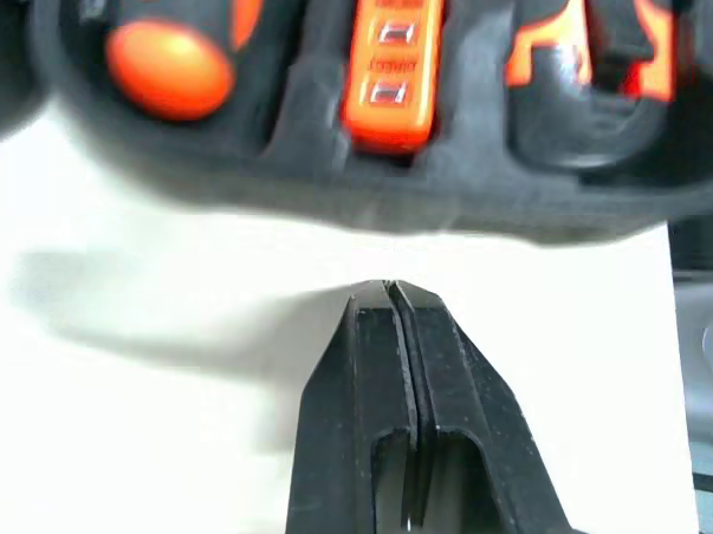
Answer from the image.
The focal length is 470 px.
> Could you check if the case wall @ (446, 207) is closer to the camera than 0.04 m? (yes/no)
No
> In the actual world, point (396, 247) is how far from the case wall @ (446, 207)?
It comes to 0.025 m.
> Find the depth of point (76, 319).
Maybe 0.104 m.
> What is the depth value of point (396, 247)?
0.109 m, roughly.
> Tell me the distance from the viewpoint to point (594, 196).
Estimated at 0.089 m.
